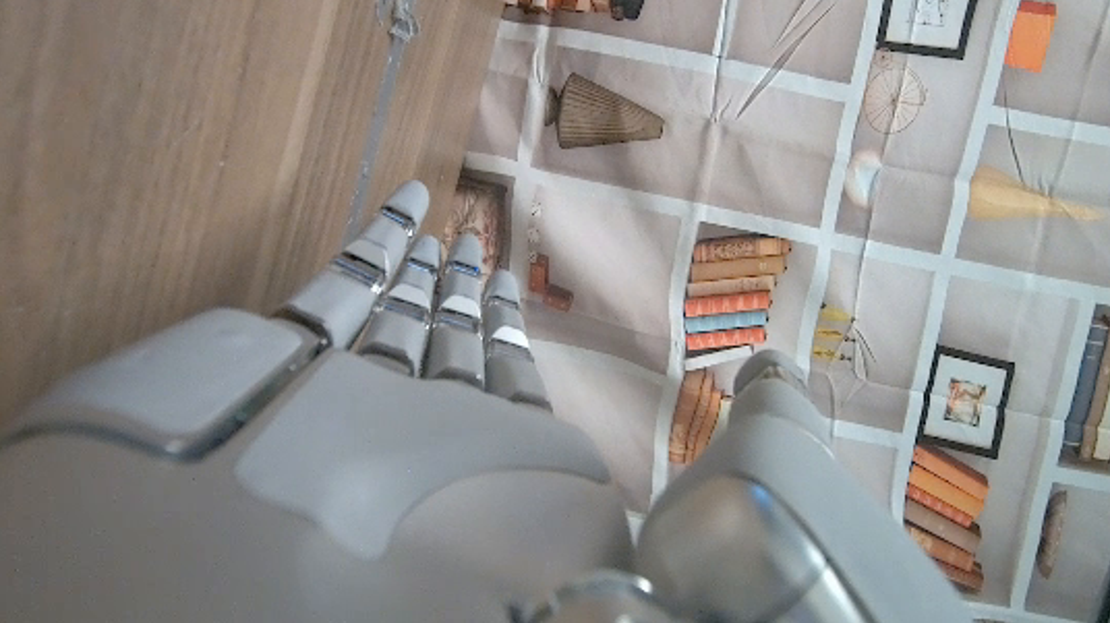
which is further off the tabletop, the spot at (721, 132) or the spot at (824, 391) the spot at (824, 391)
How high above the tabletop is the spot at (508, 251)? approximately 7.9 cm
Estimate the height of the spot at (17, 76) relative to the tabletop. approximately 0.0 cm
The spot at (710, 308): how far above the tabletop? approximately 32.8 cm
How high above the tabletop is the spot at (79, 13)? approximately 0.0 cm
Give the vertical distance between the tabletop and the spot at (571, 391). approximately 19.6 cm
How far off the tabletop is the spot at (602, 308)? approximately 20.2 cm
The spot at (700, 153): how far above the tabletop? approximately 26.2 cm
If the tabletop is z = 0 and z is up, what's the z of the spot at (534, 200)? approximately 9.3 cm
